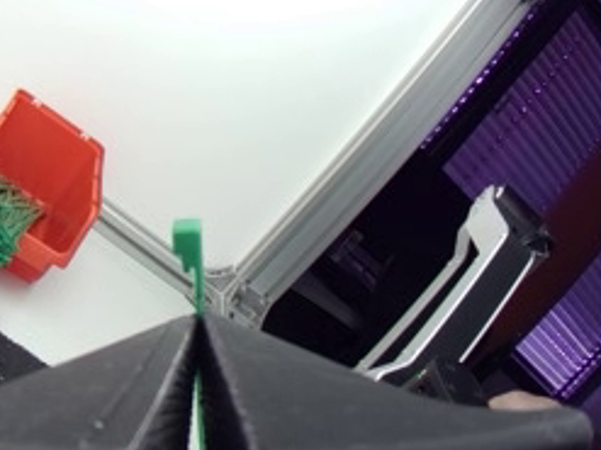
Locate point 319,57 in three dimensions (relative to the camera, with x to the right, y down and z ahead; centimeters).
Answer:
(3.4, -24.9, 79.9)

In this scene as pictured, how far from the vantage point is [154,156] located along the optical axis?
2.650ft

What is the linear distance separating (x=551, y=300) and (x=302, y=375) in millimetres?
2583

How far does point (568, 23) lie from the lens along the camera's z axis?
259.1 centimetres

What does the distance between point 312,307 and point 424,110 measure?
2.709ft

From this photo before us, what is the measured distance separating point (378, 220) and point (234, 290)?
1.243 m

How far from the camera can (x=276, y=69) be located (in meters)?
0.793

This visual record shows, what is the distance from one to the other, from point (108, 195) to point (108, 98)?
0.504ft

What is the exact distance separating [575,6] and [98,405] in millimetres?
3049

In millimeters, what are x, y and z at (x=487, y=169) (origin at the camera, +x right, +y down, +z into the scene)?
(1014, -281, 2838)

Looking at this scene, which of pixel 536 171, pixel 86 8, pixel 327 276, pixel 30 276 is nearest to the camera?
pixel 30 276

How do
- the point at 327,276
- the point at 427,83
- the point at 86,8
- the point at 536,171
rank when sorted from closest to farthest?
the point at 86,8 < the point at 427,83 < the point at 327,276 < the point at 536,171

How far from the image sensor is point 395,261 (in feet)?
4.572

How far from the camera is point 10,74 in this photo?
718mm

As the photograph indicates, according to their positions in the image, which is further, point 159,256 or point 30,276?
point 159,256

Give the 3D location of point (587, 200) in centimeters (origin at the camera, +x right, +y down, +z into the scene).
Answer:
(135.8, -8.7, 234.3)

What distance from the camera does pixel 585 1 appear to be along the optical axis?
2489 millimetres

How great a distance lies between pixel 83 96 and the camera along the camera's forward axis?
75.3 cm

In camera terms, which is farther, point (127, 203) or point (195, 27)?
point (127, 203)

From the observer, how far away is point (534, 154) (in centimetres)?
285.2

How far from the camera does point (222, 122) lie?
31.84 inches

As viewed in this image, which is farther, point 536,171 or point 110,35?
point 536,171

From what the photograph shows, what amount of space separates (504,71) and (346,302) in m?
1.668
